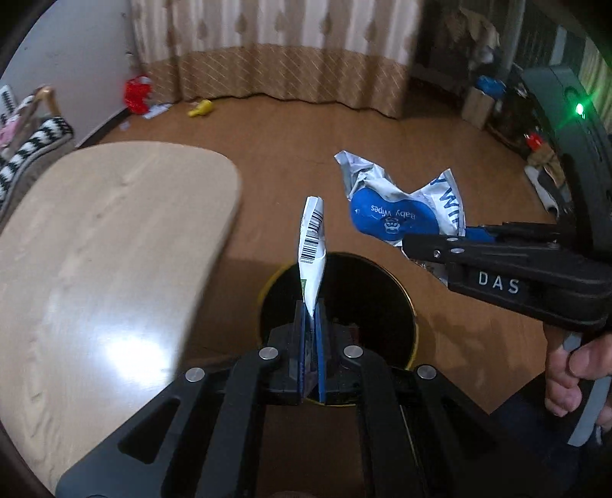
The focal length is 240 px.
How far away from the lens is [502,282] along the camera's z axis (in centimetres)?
7.7

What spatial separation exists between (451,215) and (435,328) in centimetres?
57.3

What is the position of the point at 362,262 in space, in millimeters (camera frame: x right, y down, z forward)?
(93, 24, 385)

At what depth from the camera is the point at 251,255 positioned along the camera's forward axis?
67.2 cm

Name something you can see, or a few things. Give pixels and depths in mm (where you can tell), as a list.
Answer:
- barcode [311, 245]: 134 mm
- wooden table [95, 249]
- wipes pack [397, 214]: 155 mm

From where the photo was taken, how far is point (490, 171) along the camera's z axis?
112.7 cm

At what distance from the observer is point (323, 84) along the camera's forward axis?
1.235 metres

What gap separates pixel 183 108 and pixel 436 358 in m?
1.985

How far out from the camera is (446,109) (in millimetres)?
1712

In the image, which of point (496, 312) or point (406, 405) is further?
point (496, 312)

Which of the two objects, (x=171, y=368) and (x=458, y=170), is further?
(x=458, y=170)

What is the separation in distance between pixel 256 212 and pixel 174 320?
2.207ft

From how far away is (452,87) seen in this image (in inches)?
72.41

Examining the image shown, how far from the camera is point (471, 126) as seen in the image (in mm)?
1596

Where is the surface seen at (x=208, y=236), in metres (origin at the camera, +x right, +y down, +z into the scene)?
(-0.072, -0.009, 0.161)

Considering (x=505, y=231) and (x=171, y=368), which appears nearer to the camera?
(x=171, y=368)

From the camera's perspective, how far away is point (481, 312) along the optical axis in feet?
1.975

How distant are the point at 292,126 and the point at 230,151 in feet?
1.244
